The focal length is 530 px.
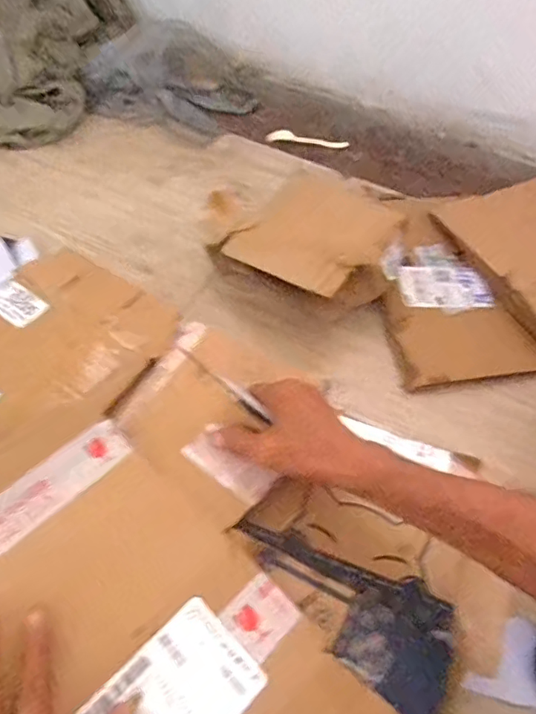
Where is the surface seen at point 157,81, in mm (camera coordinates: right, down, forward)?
(-204, -511, 991)

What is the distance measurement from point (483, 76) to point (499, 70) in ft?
0.106

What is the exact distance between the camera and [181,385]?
513 mm

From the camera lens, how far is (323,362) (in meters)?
0.725

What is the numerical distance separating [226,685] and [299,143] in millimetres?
876

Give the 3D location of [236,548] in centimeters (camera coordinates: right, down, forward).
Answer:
(-2.5, 14.9, 41.7)

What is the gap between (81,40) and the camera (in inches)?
39.84

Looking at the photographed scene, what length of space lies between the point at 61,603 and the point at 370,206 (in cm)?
56.7

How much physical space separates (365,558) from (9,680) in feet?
0.872

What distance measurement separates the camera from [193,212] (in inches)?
33.72

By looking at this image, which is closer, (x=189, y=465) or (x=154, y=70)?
(x=189, y=465)

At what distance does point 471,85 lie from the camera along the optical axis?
99.0 cm

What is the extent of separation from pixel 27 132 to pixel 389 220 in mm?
661

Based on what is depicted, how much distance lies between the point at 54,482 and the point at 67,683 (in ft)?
0.480

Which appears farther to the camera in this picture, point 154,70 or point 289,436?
point 154,70

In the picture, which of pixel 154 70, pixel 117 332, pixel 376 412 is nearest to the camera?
pixel 117 332

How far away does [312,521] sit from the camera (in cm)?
45.2

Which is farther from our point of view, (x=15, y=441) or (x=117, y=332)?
(x=117, y=332)

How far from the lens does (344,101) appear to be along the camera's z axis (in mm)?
1113

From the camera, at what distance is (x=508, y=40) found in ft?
3.048

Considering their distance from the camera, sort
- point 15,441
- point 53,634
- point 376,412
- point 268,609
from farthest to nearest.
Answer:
point 376,412
point 15,441
point 268,609
point 53,634

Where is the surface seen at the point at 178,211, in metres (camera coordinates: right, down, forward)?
(-0.145, -0.235, 0.866)

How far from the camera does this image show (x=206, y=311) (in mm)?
745
